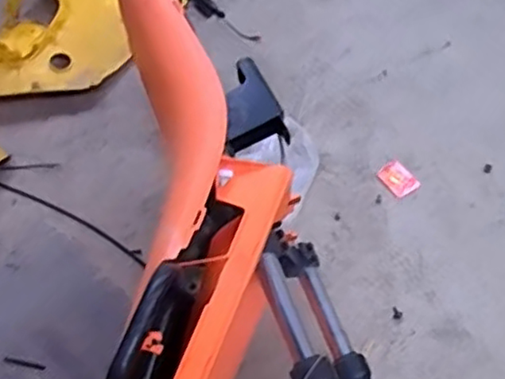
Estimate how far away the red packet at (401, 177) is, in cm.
111.6
